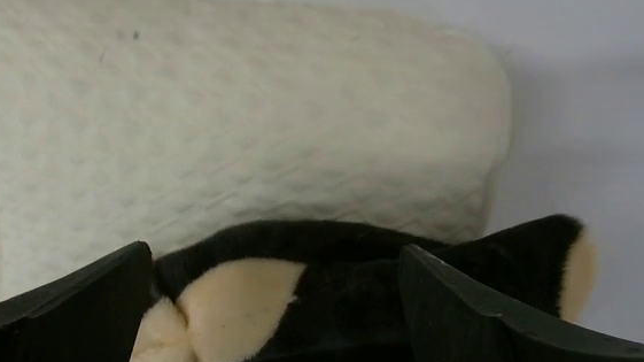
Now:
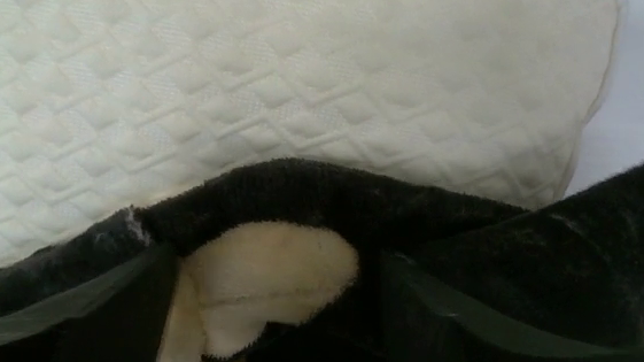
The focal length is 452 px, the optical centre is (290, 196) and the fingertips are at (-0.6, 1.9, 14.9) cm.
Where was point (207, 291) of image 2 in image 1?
[194, 320]
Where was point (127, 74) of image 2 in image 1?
[142, 168]
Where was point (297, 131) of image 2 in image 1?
[260, 200]
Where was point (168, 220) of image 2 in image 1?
[170, 266]
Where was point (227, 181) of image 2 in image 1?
[210, 238]
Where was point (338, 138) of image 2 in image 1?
[289, 203]
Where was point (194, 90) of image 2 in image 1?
[184, 176]
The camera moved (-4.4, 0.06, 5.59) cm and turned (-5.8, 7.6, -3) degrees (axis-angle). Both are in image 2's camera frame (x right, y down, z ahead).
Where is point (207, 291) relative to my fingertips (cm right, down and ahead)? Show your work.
In image 1: (194, 320)
Lens distortion: small
With the camera's turn undone = (194, 320) rotated by (5.8, -7.6, 3) degrees = (127, 269)
Disparity in x = 127 − 207 = -80 px
Pixels from centre = 127 − 290 = -163 px
Depth = (focal length × move right − pixels from centre × move ahead) / disparity = (452 × (-4.4) − (-163) × 5.59) / (-80) = (-1988.8 − (-911.17)) / (-80) = -1077.63 / (-80) = 13.5 cm
Right of the camera = (x − centre x) × depth / focal length = (207 − 290) × 13.5 / 452 = -2.5 cm
Down from the camera = (y − centre y) × depth / focal length = (291 − 196) × 13.5 / 452 = 2.8 cm
From the fingertips = (right, down, depth) − fingertips = (-2.5, 2.8, 13.5) − (-0.6, 1.9, 14.9) = (-1.9, 0.9, -1.4) cm
Between the fingers? yes
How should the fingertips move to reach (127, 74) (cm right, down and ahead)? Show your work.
In image 1: (142, 168)
Lens distortion: small
With the camera's turn undone = (142, 168) rotated by (5.8, -7.6, 3) degrees = (73, 109)
Disparity in x = 73 − 127 = -54 px
Pixels from centre = 73 − 290 = -217 px
Depth = (focal length × move right − pixels from centre × move ahead) / disparity = (452 × (-4.4) − (-217) × 5.59) / (-54) = (-1988.8 − (-1213.03)) / (-54) = -775.77 / (-54) = 14.4 cm
Right of the camera = (x − centre x) × depth / focal length = (127 − 290) × 14.4 / 452 = -5.2 cm
Down from the camera = (y − centre y) × depth / focal length = (74 − 196) × 14.4 / 452 = -3.9 cm
From the fingertips = (right, down, depth) − fingertips = (-5.2, -3.9, 14.4) − (-0.6, 1.9, 14.9) = (-4.6, -5.8, -0.5) cm
Between the fingers? no
